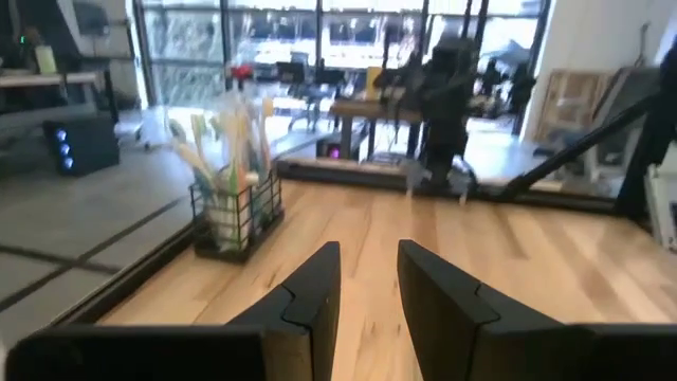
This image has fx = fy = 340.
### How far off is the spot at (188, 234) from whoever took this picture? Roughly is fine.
0.5 m.

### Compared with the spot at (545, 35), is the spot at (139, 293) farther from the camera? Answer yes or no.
No.

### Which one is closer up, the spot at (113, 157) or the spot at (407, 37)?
The spot at (113, 157).

